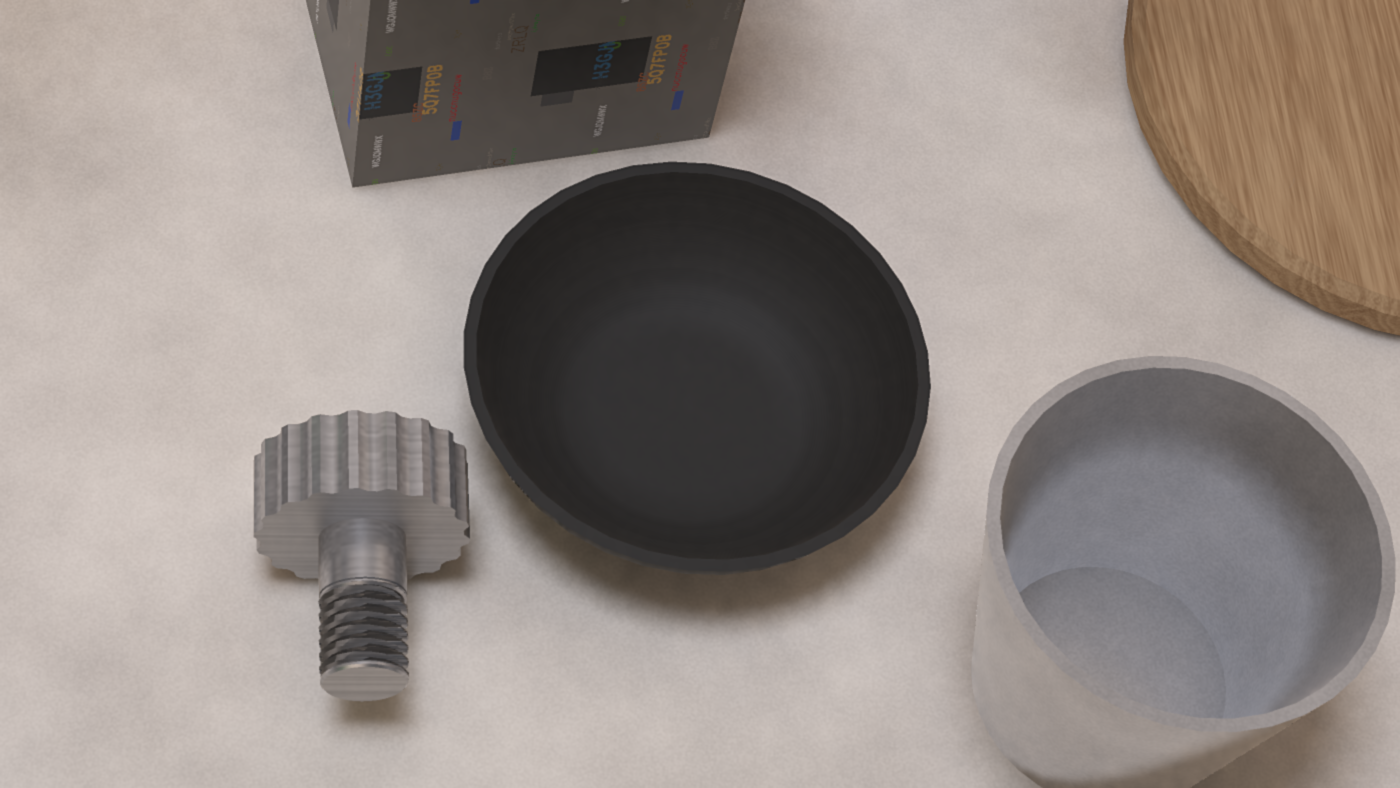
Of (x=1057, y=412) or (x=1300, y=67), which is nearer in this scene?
(x=1057, y=412)

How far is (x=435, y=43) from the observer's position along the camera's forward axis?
29.21 inches

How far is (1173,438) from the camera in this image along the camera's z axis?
2.377ft

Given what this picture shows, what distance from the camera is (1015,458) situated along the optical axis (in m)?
0.69

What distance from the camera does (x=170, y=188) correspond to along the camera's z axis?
2.559ft

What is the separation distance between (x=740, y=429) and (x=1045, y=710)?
0.12 metres

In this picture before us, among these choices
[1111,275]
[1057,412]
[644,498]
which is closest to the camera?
[1057,412]

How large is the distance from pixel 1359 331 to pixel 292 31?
0.28m

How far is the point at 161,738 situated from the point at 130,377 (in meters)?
0.09

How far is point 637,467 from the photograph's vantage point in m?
0.76

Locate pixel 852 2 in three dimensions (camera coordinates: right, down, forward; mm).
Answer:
(40, -102, 838)

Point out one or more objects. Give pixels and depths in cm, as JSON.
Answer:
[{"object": "cup", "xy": [1170, 574], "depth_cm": 75.7}, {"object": "bowl", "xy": [696, 367], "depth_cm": 77.2}]

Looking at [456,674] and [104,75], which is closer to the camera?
[456,674]

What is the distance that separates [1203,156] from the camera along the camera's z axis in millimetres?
813

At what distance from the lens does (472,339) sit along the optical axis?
0.74 meters

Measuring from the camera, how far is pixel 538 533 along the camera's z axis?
2.456ft

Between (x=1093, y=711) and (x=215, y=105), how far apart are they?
0.894 ft

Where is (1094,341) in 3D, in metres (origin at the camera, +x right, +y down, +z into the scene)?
(0.098, -0.013, 0.797)
